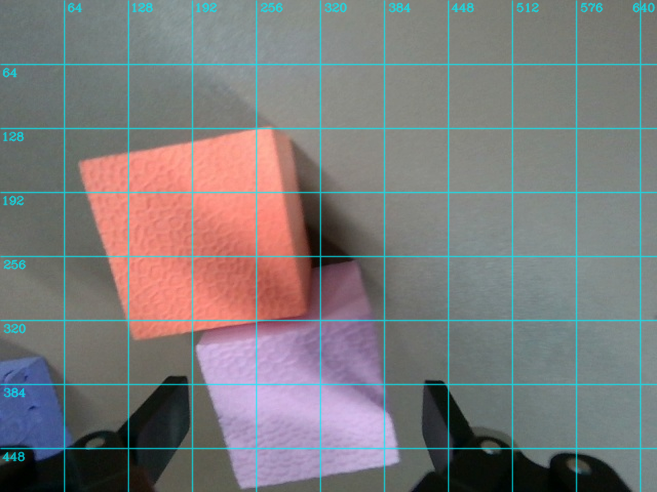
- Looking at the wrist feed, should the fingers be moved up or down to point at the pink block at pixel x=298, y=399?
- Up.
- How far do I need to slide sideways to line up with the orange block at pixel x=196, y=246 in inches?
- 1.2 in left.
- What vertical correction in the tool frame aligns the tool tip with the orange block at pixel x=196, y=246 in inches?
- 2.6 in up.
